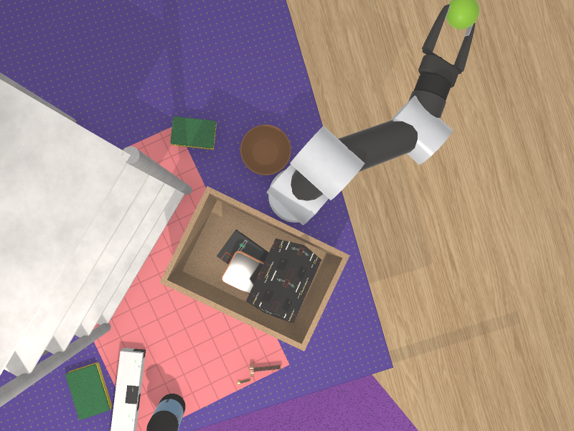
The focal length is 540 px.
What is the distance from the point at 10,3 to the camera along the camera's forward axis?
4.001ft

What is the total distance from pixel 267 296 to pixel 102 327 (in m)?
0.408

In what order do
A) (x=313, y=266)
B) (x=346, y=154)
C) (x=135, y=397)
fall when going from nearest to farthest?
(x=346, y=154) < (x=313, y=266) < (x=135, y=397)

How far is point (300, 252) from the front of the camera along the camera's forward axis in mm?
998

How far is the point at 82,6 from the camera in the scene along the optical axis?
4.034 ft

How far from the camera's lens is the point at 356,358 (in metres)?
1.247

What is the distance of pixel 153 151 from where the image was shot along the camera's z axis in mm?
1230

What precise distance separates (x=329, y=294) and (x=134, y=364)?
47.4 cm

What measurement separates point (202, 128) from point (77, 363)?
0.593 meters

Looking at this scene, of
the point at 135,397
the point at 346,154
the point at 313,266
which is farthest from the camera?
the point at 135,397

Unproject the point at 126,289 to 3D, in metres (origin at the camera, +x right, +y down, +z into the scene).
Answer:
(-0.358, 0.166, 1.209)

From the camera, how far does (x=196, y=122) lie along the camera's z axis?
121.2 centimetres

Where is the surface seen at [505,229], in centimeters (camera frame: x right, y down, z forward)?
(77.3, 5.0, 191.8)

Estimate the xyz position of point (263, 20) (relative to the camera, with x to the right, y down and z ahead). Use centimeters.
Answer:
(-5.4, -45.1, 125.5)

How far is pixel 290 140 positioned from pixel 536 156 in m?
1.113

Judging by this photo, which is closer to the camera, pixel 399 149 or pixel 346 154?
pixel 346 154

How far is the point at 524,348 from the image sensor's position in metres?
1.910

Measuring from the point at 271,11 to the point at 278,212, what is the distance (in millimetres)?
467

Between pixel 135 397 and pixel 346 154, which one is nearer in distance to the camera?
pixel 346 154

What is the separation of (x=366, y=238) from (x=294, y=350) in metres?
0.733

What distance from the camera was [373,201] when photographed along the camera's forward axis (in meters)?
1.891

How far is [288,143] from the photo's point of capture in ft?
3.981

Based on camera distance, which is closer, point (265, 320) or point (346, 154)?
point (346, 154)
